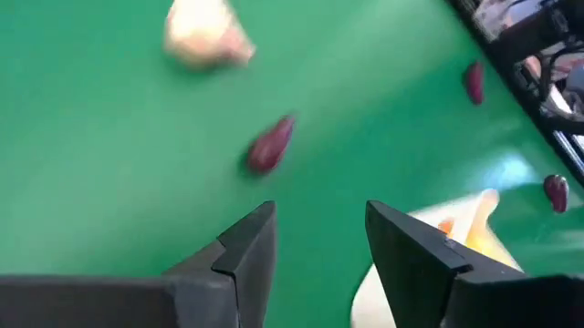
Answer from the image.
1. If a tag for the gripper must sit beside it facing away from the garlic bulb, should it go on the gripper's right or left side?
right
2. To protect a centred gripper from the garlic bulb, on which side should a bumper pad go, right or left?
left
